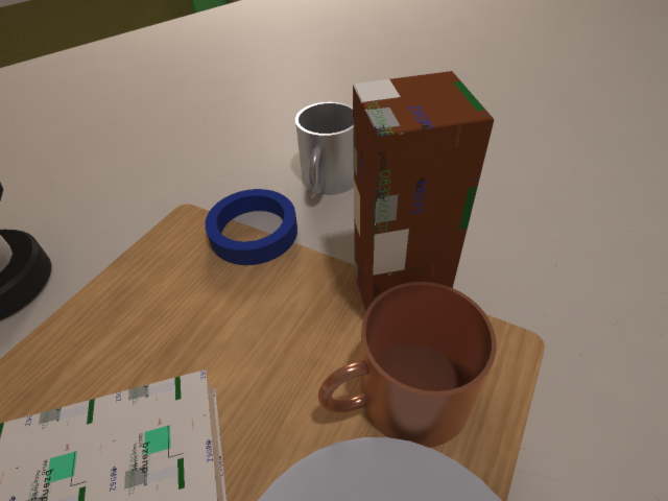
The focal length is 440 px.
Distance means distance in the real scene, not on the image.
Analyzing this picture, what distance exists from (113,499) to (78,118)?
24.59 inches

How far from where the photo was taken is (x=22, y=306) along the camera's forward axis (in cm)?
44.3

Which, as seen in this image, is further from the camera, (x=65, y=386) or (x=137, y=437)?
(x=65, y=386)

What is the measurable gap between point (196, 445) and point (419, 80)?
0.30 metres

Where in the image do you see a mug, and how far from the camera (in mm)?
(326, 147), 503 mm

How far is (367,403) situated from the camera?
340 millimetres

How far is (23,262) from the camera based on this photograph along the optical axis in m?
0.44

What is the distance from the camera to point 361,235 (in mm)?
378

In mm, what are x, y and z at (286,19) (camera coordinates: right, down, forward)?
(-106, -515, 981)

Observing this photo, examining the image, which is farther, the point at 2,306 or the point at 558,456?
the point at 2,306

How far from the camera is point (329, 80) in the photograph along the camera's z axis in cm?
76.7

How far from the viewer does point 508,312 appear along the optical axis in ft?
1.38

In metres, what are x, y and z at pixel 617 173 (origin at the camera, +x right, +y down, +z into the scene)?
(0.359, -0.097, 0.559)

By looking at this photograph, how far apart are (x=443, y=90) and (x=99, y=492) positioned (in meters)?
0.35

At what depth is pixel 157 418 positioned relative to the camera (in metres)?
0.33

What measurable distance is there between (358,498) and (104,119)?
67.2 cm

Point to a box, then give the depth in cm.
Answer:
(413,179), 29.3 cm

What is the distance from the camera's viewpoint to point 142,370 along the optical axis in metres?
0.39

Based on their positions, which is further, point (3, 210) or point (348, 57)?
point (348, 57)
